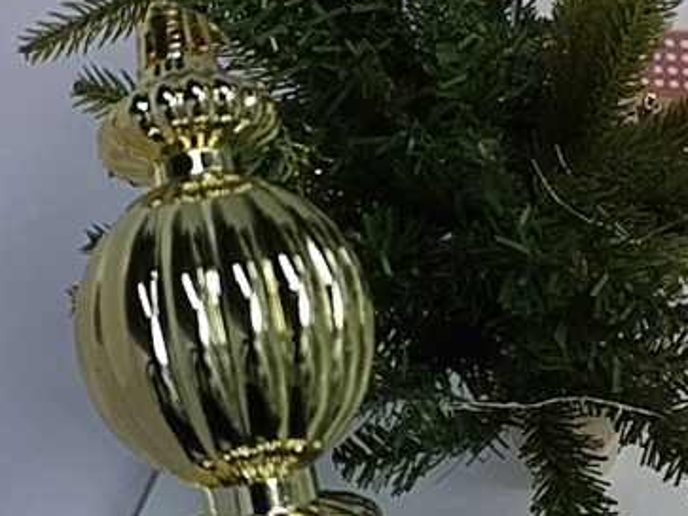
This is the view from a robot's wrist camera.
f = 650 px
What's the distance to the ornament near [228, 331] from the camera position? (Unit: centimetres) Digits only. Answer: 6.9
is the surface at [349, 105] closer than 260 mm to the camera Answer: Yes.
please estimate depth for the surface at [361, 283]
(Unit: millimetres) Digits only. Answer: 85
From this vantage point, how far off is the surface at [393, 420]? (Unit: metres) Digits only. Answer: 0.205
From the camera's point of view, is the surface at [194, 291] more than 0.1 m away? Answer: No.
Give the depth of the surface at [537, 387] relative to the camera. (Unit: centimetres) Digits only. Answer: 18.9
